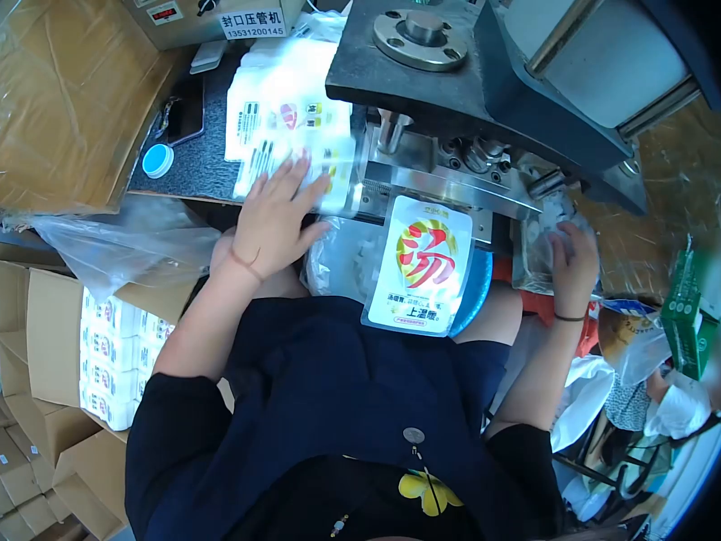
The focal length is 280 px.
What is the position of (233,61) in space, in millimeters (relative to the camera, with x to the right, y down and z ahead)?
(-224, -395, 373)

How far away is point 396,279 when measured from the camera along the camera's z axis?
339mm

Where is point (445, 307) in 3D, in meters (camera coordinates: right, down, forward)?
(0.113, 0.048, 0.354)

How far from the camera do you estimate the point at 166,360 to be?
0.978ft

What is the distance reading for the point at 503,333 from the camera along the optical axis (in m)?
0.55

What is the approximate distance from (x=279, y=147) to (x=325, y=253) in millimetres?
234

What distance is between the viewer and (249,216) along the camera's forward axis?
333 millimetres

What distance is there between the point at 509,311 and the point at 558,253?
252mm

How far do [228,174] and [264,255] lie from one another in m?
0.17

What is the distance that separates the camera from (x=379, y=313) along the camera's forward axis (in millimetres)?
341

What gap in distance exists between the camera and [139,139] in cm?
34.1

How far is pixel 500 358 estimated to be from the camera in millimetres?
541

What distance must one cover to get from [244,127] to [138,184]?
226 mm

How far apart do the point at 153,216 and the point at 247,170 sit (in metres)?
0.44

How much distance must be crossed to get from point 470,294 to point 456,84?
0.50 metres

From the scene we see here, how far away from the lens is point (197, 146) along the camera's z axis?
374mm

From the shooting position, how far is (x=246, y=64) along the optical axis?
34.2 centimetres

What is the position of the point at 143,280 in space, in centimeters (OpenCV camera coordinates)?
(-56.0, 2.6, 56.5)
